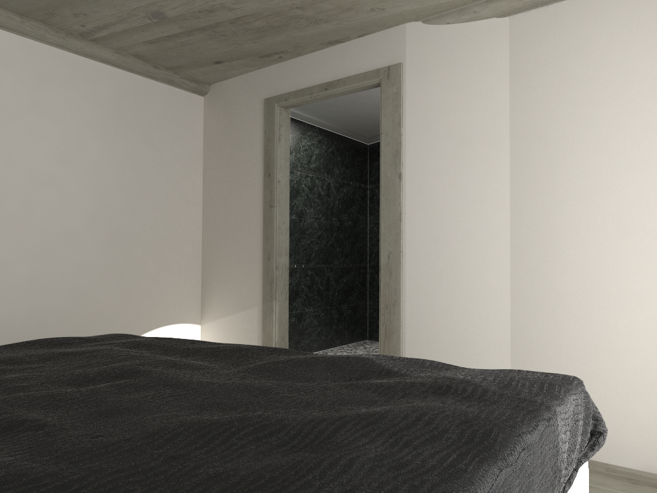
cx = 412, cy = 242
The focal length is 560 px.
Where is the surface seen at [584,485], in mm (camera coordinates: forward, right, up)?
(1632, 499, -708)

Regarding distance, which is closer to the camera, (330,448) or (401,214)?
(330,448)

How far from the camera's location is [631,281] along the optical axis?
308 centimetres

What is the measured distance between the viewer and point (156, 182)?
16.0ft

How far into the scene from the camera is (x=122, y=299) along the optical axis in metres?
4.58

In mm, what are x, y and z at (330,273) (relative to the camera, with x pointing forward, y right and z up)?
(7181, -1057, -403)

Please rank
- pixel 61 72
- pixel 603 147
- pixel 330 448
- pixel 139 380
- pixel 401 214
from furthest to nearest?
pixel 61 72 → pixel 401 214 → pixel 603 147 → pixel 139 380 → pixel 330 448

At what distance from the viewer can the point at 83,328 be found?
169 inches

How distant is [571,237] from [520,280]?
43 centimetres

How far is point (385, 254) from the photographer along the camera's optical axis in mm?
3950

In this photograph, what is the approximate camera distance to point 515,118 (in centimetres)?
353

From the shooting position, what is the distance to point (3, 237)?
3.79 meters

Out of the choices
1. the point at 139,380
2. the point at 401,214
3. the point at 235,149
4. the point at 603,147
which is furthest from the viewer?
the point at 235,149

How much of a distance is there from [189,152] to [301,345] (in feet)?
8.59

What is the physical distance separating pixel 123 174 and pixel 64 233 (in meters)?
0.69

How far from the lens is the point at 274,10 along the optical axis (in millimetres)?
3722

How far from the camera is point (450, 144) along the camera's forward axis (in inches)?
147

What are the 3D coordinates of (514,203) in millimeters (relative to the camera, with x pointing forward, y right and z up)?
(3522, 639, 246)

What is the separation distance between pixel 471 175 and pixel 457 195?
6.3 inches

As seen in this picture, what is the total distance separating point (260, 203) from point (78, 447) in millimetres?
3915

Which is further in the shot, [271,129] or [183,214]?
[183,214]

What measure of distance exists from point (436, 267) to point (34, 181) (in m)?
2.91

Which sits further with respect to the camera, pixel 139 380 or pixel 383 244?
pixel 383 244
